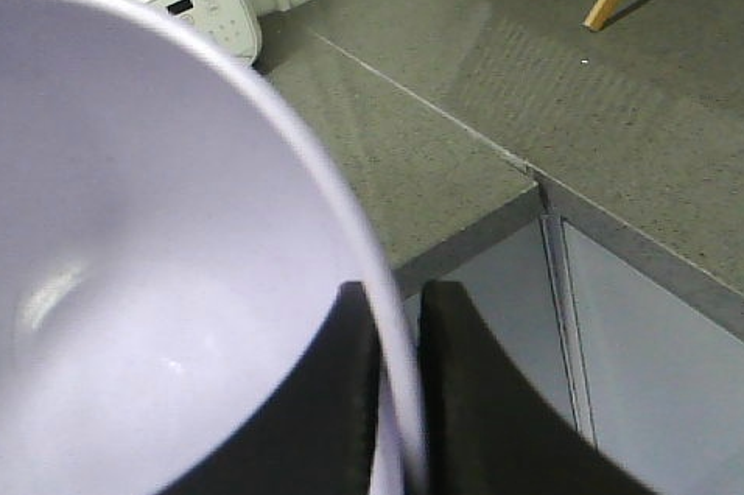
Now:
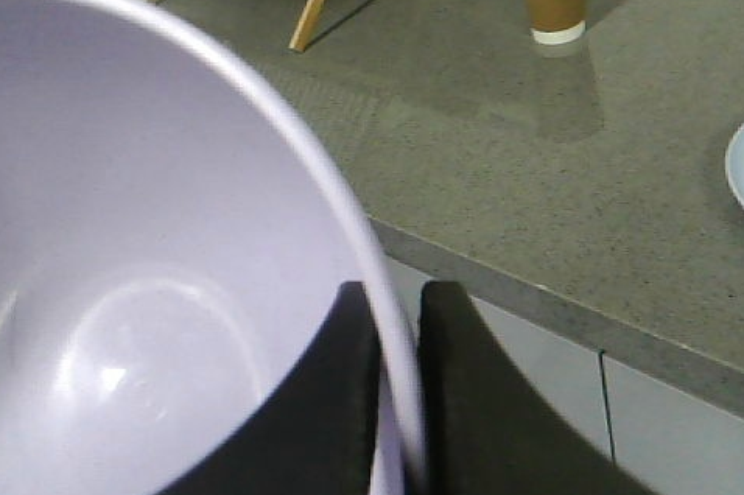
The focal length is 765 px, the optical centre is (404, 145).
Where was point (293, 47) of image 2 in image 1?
[588, 24]
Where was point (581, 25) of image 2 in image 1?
out of view
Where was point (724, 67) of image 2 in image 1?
out of view
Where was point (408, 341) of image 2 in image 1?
on the gripper
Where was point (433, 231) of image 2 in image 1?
out of view
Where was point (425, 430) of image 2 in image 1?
on the gripper
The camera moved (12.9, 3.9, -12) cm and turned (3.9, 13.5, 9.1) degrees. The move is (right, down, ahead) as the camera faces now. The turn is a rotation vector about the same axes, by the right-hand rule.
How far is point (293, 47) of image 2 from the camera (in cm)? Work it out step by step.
Same point in image 1: (588, 24)
Lens distortion: small
Without the rotation = (588, 24) rotated by (-3.9, -13.5, -9.1) degrees = (388, 67)
Disparity in x = 388 - 293 = 95 px
Pixels from centre = 388 - 404 = -16 px
Depth = (focal length * move right - pixels from centre * move ahead) / disparity = (765 * 12.9 - (-16) * (-12)) / 95 = (9868.5 - 192) / 95 = 9676.5 / 95 = 101.9 cm
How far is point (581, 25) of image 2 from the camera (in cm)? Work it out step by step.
Same point in image 1: out of view, so can't triangulate
Estimated depth ≈ 89.4 cm
